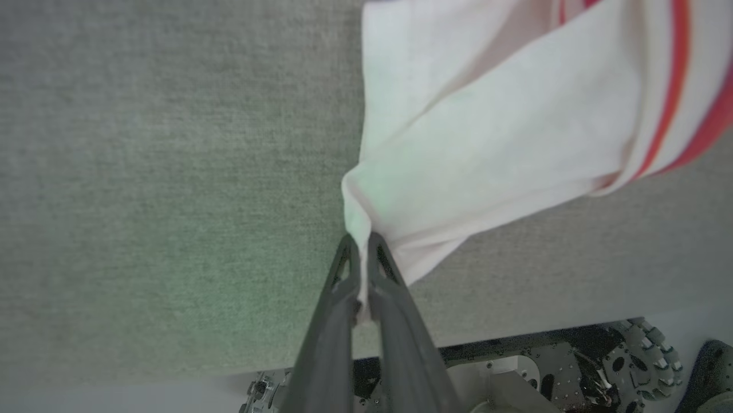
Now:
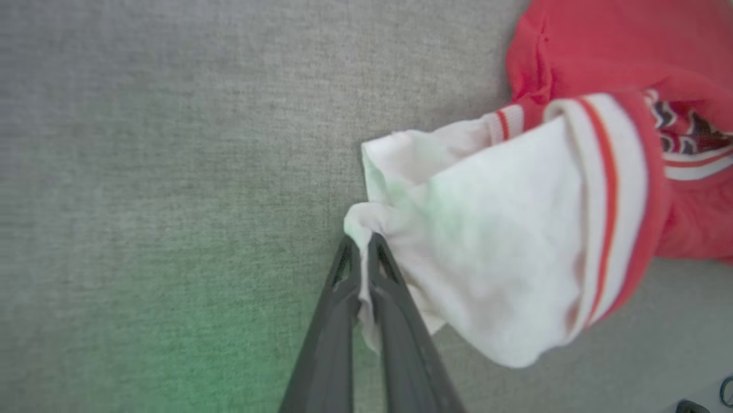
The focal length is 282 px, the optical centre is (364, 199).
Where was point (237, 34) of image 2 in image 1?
out of view
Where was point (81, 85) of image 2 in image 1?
out of view
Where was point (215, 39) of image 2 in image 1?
out of view
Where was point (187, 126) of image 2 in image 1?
out of view
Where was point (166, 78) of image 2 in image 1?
out of view
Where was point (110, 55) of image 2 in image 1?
out of view
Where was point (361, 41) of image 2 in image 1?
out of view
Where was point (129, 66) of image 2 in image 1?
out of view
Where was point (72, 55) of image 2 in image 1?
out of view
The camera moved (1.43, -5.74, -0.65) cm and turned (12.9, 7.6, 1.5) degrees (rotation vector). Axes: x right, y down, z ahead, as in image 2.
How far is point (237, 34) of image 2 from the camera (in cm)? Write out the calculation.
Same point in image 1: out of view, so can't triangulate
Depth by eye ≈ 9.7 cm
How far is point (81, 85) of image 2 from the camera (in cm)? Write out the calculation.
Same point in image 1: out of view, so can't triangulate
Depth by eye ≈ 8.6 cm
